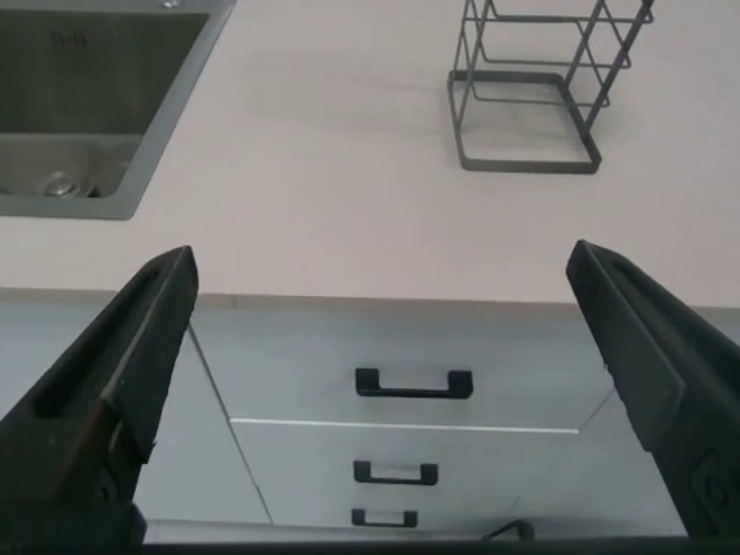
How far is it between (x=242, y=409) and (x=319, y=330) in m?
0.181

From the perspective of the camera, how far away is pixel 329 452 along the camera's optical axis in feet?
1.902

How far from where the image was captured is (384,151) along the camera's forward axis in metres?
0.395

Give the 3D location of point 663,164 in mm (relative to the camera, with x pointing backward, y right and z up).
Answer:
(-411, 236, 91)

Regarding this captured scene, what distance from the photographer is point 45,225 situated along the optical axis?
0.327 meters

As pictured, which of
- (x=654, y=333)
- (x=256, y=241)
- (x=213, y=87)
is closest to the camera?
(x=654, y=333)

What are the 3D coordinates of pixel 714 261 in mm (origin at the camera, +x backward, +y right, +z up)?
(-349, 235, 11)

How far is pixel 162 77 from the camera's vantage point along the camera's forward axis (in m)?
0.612

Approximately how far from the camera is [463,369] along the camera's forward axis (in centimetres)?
41.9

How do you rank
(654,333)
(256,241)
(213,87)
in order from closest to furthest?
(654,333), (256,241), (213,87)

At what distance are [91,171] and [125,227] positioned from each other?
370 millimetres

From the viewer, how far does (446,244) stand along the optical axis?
339 mm

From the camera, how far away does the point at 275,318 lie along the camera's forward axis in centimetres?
34.5

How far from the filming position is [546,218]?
1.187 ft

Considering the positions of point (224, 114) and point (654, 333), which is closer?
point (654, 333)

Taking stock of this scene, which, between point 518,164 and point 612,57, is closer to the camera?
point 518,164

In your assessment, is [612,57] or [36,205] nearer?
[36,205]

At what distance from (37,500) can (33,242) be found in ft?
1.034

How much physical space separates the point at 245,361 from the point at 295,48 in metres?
0.304

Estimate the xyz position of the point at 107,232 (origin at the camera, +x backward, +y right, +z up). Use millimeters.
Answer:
(-326, -176, 30)

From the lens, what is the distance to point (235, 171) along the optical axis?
36.9cm

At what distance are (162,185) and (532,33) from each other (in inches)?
16.90

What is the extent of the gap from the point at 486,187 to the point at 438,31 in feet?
0.781
